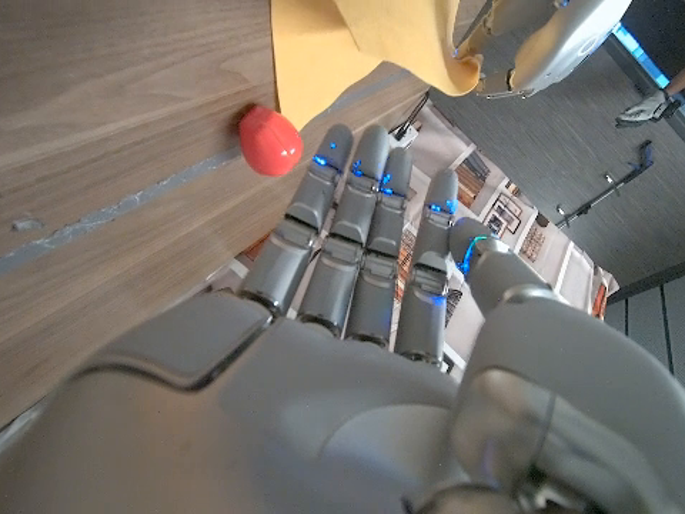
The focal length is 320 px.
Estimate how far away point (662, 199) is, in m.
1.70
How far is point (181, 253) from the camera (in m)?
0.42
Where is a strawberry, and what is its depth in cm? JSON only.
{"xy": [269, 137], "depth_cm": 29.9}
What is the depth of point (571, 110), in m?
1.60
